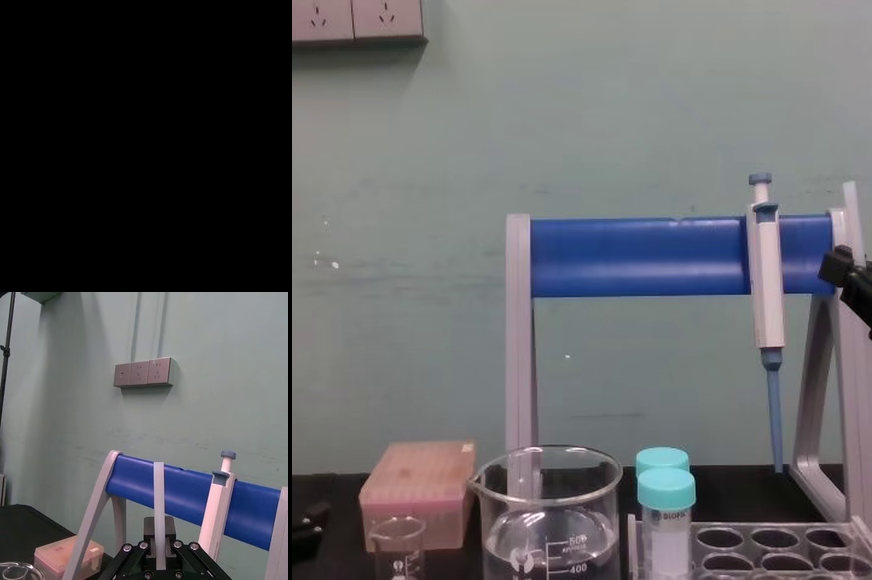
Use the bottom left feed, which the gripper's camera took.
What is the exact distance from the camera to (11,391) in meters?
1.733

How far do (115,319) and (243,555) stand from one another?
3.309 feet

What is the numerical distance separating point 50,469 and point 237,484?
1200 millimetres

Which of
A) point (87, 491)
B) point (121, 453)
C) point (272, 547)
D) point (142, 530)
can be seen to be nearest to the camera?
point (272, 547)

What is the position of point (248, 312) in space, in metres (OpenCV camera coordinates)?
(0.298, -0.353, 0.673)

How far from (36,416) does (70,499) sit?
1.948 ft

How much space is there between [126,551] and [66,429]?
1163 millimetres

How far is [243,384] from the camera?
66.7cm

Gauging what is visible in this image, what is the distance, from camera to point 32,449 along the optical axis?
1.462 meters

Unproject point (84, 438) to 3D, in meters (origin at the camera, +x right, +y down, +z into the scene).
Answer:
(-0.284, 0.013, 1.125)

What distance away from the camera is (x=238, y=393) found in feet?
2.212

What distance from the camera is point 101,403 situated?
3.484 feet

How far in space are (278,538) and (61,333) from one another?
4.648 feet

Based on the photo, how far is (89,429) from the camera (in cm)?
110.5

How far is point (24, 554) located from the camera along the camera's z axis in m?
0.534

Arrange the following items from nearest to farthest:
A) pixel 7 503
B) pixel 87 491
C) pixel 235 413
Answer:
pixel 235 413 < pixel 87 491 < pixel 7 503

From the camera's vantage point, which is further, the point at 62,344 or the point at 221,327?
the point at 62,344

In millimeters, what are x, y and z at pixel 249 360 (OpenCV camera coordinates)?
(296, -211, 662)

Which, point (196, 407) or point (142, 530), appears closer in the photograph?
point (196, 407)

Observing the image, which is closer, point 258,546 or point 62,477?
point 258,546

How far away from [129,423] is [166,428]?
178 millimetres

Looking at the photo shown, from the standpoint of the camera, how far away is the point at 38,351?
1487mm

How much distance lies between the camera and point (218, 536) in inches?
10.33
